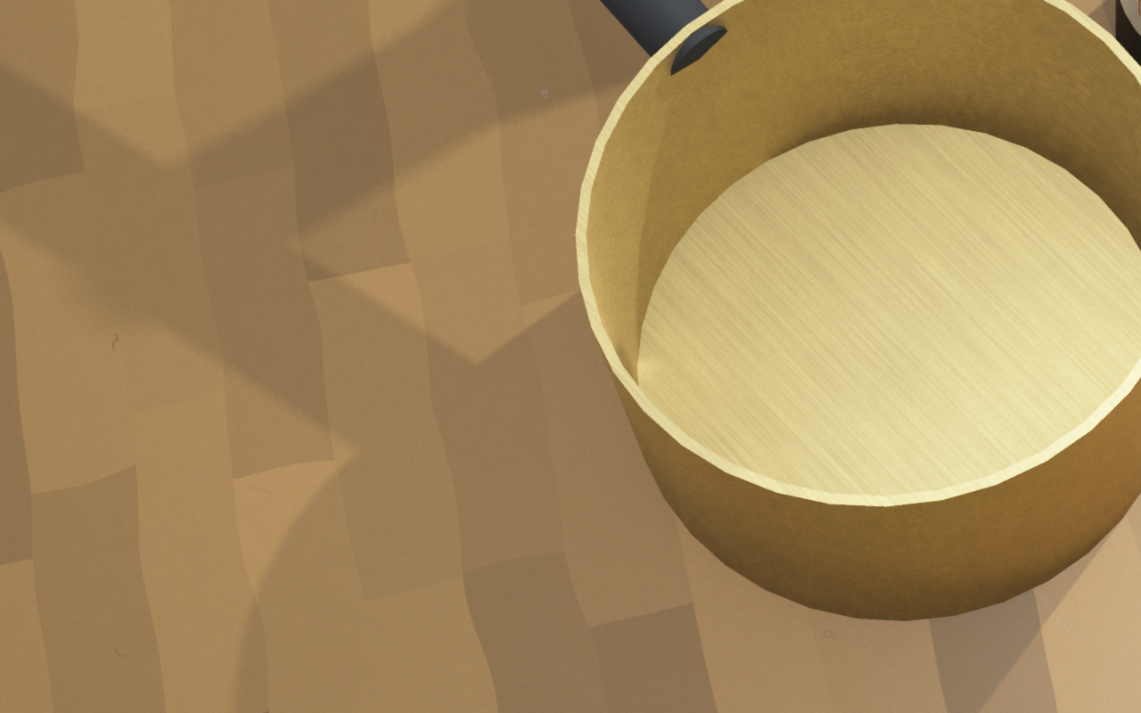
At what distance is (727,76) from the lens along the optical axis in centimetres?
99.1

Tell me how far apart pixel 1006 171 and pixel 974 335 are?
5.6cm

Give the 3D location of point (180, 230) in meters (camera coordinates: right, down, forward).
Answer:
(-0.124, -0.040, 1.069)

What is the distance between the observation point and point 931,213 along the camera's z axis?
102.8 cm

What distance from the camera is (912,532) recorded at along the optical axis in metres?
0.911

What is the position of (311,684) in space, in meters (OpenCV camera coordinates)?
(-0.077, 0.097, 0.998)

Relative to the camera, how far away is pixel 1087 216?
1.020 meters

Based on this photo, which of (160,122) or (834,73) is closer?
(834,73)

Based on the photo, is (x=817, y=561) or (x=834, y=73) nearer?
(x=817, y=561)

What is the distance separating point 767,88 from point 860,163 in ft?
0.157

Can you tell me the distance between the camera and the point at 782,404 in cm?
100.9

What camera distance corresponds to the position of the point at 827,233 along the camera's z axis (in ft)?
3.379

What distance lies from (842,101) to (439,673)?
213mm

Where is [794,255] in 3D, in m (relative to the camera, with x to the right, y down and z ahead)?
(0.068, -0.031, 1.029)

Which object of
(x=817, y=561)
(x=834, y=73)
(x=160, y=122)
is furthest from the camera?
(x=160, y=122)

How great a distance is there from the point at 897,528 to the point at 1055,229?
0.152 metres

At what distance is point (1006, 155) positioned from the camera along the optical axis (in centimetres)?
103.2

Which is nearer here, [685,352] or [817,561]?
[817,561]

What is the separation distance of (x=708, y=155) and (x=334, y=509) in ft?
0.511

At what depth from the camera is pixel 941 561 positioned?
0.934 metres

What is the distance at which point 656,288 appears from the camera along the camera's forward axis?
1031 mm

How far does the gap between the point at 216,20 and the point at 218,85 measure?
0.025 m

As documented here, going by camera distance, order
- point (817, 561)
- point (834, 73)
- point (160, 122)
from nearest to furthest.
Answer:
point (817, 561) < point (834, 73) < point (160, 122)
